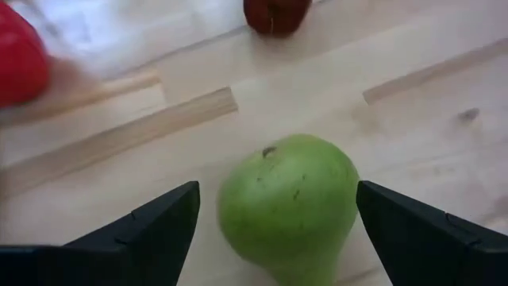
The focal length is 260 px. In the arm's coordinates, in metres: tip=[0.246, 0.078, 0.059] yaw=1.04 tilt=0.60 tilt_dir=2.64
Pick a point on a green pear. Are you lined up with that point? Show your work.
Green pear: pixel (290, 206)
Going straight down, the gripper lands at: (278, 191)
Offset right in the image ≈ 0.006 m
Offset up in the image ≈ -0.006 m
Image right, in the arm's axes = (cos(yaw), sin(yaw)) = (cos(1.04), sin(1.04)) = (0.506, 0.862)
Image up, in the arm's axes = (-sin(yaw), cos(yaw)) = (-0.862, 0.506)
Move = offset right × image right + offset up × image up = 0.006 × (0.506, 0.862) + (-0.006) × (-0.862, 0.506) = (0.008, 0.002) m
Target = tip + move = (0.246, 0.078) + (0.008, 0.002) = (0.254, 0.080) m
Length of the move = √(0.008² + 0.002²) = 0.008 m
Lined up (within 0.02 m)? 0.008 < 0.02, so yes
